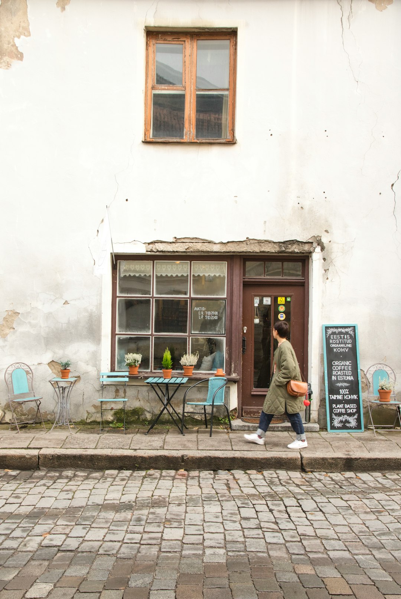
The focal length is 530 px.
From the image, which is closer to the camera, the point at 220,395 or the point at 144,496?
the point at 144,496

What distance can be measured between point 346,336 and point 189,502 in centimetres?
365

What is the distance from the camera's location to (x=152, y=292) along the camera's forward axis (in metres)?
7.89

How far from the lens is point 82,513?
474 cm

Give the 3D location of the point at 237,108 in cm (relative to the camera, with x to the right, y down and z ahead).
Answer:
(54, -279, 768)

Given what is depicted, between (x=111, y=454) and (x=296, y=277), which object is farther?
(x=296, y=277)

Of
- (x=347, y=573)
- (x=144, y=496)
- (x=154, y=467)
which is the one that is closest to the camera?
(x=347, y=573)

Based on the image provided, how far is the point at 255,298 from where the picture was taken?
7.93 m

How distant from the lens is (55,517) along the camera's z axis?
4.66 m

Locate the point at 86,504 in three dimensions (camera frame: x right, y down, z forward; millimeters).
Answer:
(-1073, 1939, 4965)

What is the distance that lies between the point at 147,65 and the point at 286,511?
21.0ft

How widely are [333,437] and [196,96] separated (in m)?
5.30

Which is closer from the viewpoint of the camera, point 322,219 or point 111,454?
point 111,454

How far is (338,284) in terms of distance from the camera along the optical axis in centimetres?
764

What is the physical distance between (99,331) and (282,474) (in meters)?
3.34

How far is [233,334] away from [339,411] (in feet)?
6.08

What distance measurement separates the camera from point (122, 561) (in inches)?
151

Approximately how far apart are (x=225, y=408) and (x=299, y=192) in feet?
10.8

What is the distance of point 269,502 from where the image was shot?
5059mm

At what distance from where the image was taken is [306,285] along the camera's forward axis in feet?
25.6

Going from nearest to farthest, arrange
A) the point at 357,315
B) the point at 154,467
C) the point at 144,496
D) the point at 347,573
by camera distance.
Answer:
the point at 347,573
the point at 144,496
the point at 154,467
the point at 357,315

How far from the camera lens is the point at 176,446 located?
6.44 m

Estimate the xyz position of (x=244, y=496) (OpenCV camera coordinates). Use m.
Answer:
(0.43, 1.95, 5.23)
